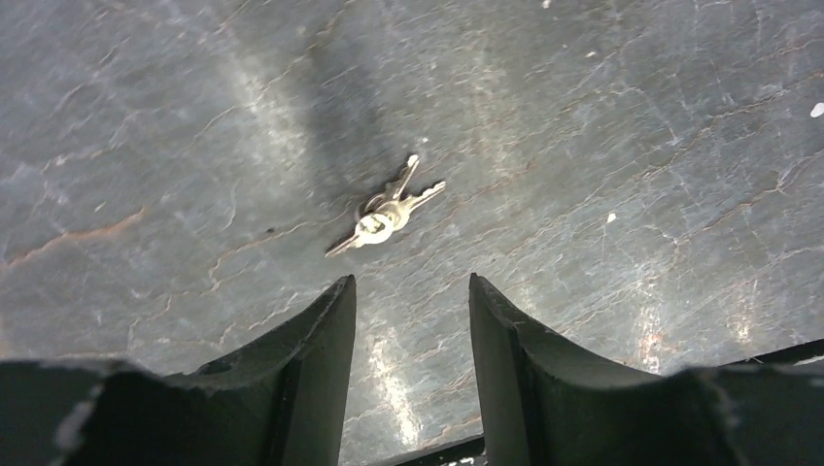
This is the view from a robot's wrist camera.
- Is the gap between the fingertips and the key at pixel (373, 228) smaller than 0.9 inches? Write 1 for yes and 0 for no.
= 0
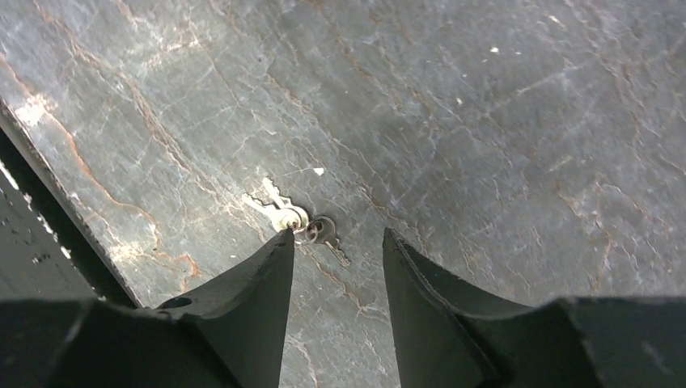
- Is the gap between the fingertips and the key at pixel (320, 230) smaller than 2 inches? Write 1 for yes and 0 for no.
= 1
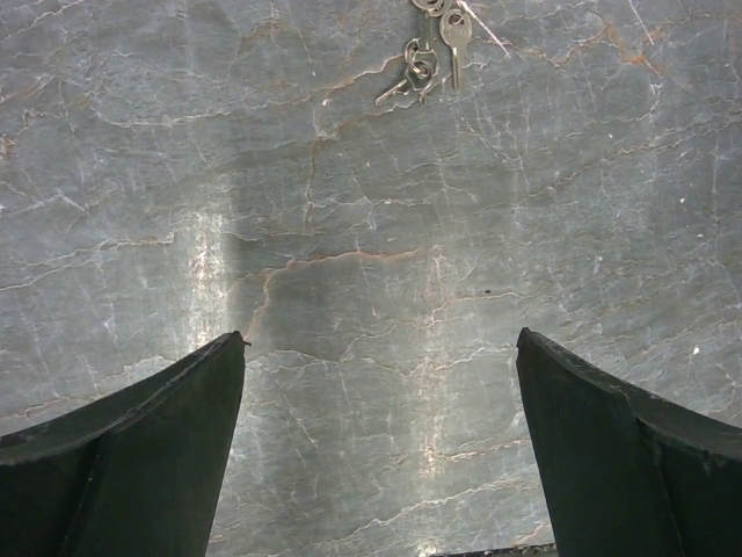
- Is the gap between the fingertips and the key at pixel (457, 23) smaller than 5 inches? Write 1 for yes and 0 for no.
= 0
